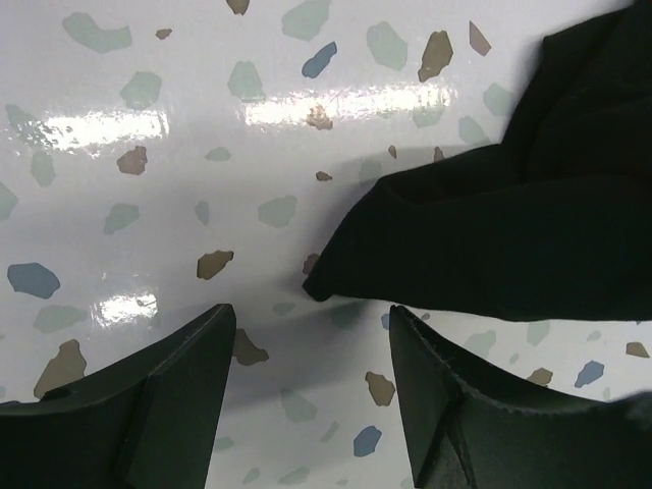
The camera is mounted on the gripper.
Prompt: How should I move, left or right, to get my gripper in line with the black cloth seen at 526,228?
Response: Right, that's it.

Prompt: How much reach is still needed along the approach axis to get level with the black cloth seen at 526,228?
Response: 0.5 in in the pointing direction.

